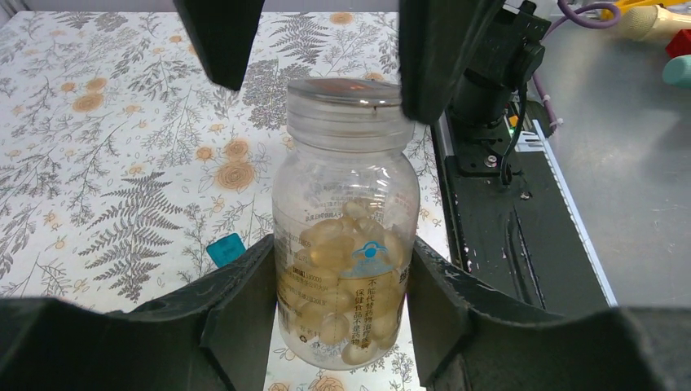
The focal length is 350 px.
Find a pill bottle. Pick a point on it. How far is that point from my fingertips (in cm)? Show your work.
Where the fingertips would meet: at (342, 243), depth ≈ 14.9 cm
Pill bottle: at (346, 187), depth ≈ 10.2 cm
Ahead = object depth − fingertip depth = 10.2 − 14.9 = -4.7 cm
Right of the fingertips ≈ 0.2 cm
Down from the fingertips ≈ -2.2 cm
Total distance = √(ahead² + right² + down²) = √((-4.7)² + 0.2² + (-2.2)²) = 5.2 cm
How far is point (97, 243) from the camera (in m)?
0.36
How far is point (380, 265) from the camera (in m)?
0.11
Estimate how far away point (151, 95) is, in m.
0.49
